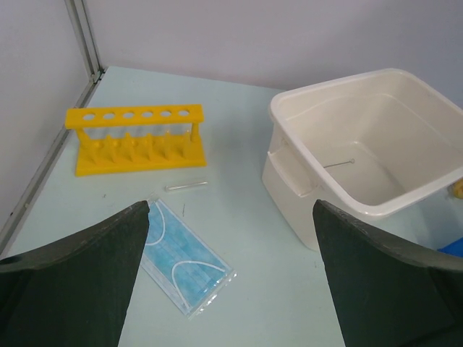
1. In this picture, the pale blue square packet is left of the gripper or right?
left
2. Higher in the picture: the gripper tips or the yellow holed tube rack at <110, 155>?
the yellow holed tube rack at <110, 155>
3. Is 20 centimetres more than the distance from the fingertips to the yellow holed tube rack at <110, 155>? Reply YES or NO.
NO
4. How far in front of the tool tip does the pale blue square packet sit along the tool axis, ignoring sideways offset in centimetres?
8.5
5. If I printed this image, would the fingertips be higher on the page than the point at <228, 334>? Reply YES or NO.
YES
